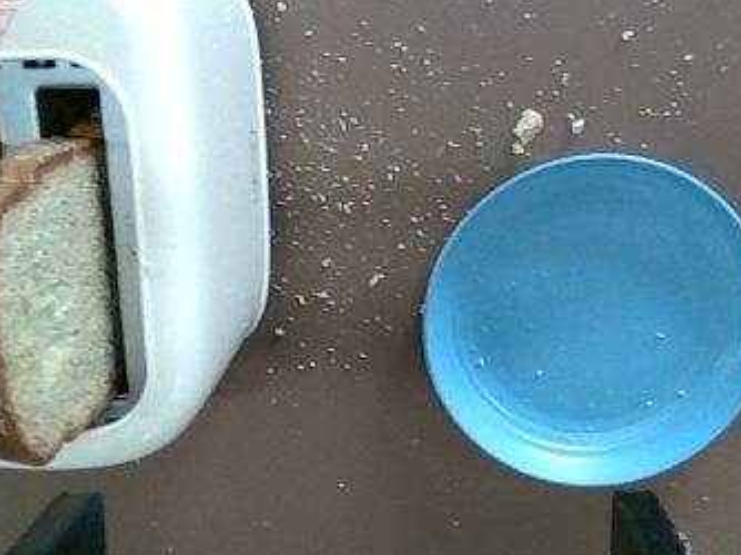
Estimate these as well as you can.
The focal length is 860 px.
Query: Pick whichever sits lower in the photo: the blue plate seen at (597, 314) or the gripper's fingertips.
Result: The gripper's fingertips.
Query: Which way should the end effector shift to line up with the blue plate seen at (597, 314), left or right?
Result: Right.
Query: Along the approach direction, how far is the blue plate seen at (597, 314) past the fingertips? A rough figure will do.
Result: 34 cm.
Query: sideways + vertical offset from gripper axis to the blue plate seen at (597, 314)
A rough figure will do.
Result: Right by 12 cm and down by 4 cm.
